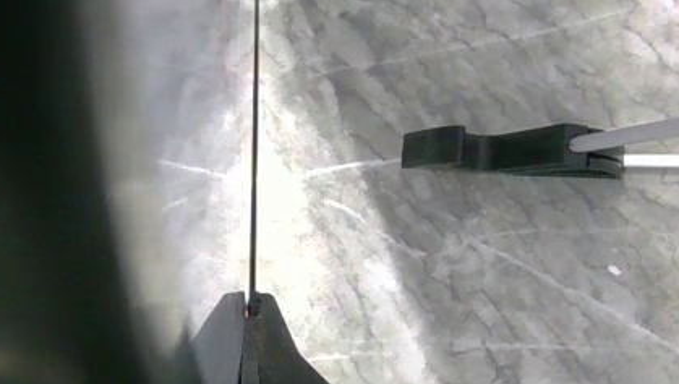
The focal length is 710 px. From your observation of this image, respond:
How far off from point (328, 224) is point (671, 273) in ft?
0.408

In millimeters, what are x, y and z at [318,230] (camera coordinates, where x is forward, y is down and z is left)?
(291, 16, 9)

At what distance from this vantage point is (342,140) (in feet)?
0.956

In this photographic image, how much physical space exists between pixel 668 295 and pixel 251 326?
18.6cm

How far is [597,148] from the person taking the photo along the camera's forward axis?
0.217 m

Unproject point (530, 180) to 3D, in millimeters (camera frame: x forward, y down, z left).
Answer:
(267, -4, -69)

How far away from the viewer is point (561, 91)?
0.266 meters

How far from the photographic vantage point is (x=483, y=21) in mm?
278

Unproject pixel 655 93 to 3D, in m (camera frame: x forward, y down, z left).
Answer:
(0.257, -0.034, -0.109)

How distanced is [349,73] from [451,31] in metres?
0.043

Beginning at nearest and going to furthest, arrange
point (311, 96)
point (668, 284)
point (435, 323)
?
1. point (668, 284)
2. point (435, 323)
3. point (311, 96)

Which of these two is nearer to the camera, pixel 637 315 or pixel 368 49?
pixel 637 315

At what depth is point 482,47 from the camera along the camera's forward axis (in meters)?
0.277

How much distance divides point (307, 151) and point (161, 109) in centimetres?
8.8

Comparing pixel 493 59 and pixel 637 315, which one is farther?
pixel 493 59

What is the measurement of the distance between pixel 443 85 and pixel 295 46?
0.066 m

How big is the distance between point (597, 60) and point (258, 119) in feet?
0.441

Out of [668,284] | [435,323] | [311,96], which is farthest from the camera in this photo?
[311,96]

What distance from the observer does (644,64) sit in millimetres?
258

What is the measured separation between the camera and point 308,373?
0.305 feet

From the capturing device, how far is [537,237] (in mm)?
264

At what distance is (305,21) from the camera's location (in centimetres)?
30.2

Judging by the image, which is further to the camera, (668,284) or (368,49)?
(368,49)
